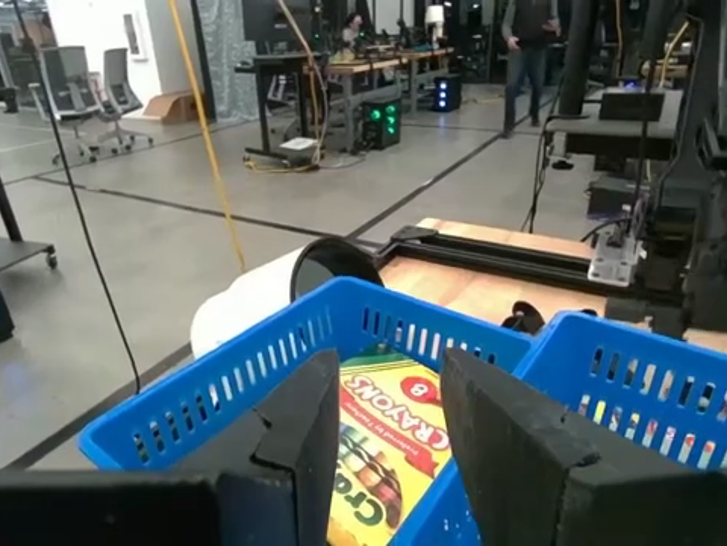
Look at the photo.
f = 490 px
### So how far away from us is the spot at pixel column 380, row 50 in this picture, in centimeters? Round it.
526 centimeters, roughly.

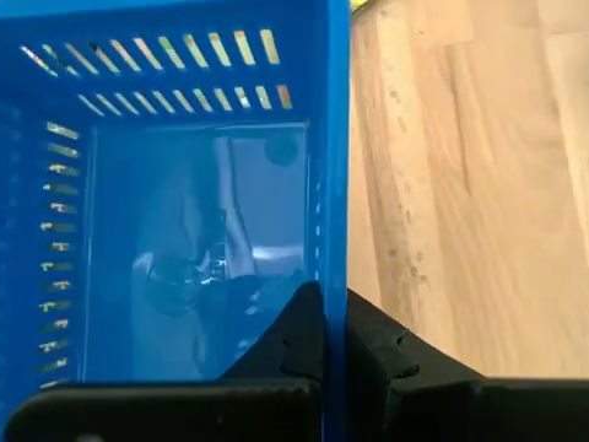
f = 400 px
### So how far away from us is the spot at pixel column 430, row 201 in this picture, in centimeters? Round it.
29 centimeters, roughly.

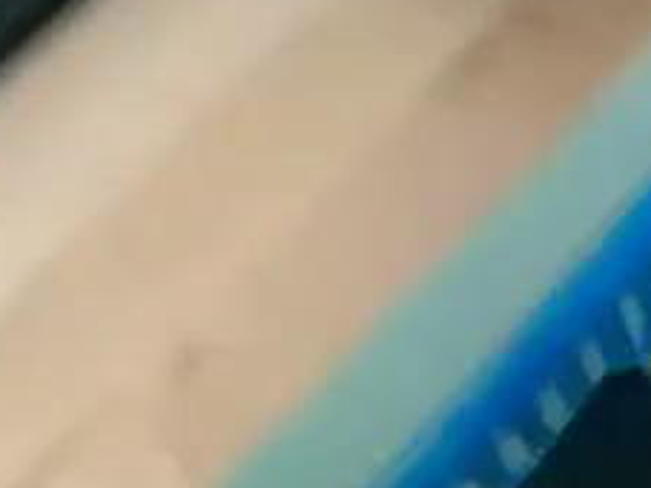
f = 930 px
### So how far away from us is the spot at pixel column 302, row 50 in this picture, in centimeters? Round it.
34 centimeters, roughly.

